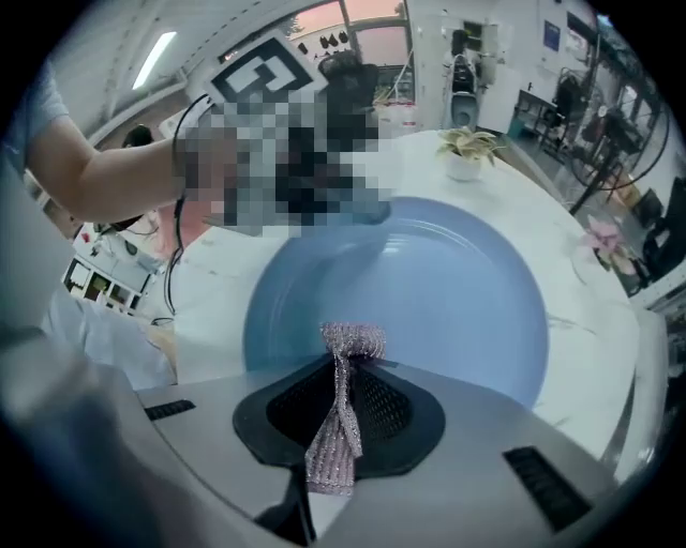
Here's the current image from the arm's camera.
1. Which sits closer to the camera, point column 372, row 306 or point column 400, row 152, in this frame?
point column 372, row 306
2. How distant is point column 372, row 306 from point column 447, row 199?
0.184 meters
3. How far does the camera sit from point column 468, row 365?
0.100 meters
